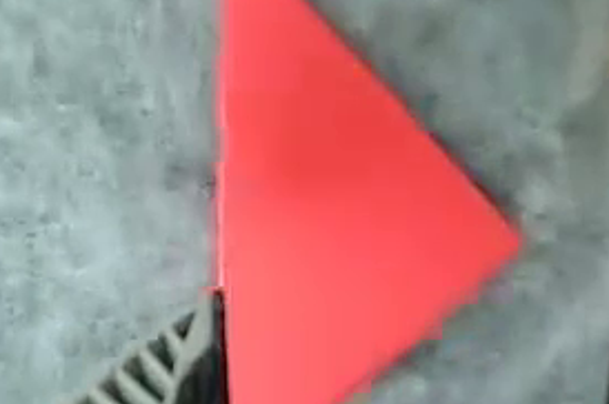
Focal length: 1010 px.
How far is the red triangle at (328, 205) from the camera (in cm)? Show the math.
Physical size ≈ 4.2 cm
Edges: (216, 207), (492, 203)
Apparent size = √((492 - 216)² + (207 - 203)²) = 276 px
Distance from the camera = focal length · physical size / apparent size = 1010 · 4.2 / 276 = 15.4 cm
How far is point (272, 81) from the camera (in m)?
0.15
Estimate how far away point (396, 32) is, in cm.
15.0
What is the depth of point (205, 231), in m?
0.16
